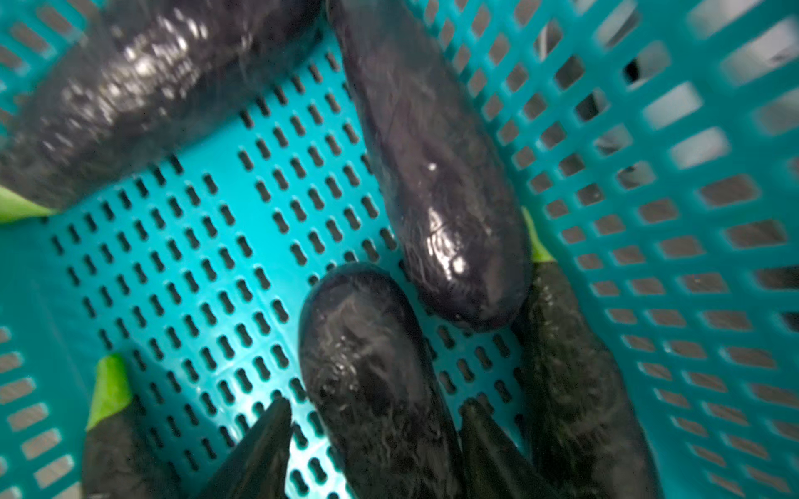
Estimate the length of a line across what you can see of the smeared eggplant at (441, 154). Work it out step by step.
Actual span ≈ 3.9 cm
Edges: (375, 176), (491, 138)
Span in pixels = √((491 − 375)² + (176 − 138)²) = 122 px
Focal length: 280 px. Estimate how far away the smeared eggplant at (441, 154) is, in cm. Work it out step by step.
Distance = focal length × actual span ÷ span in pixels = 280 × 3.9 ÷ 122 = 9.0 cm
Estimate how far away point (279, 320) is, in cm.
12.0
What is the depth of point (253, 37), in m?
0.09
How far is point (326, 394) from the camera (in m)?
0.08
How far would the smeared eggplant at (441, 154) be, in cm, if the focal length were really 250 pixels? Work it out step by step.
Distance = focal length × actual span ÷ span in pixels = 250 × 3.9 ÷ 122 = 8.0 cm
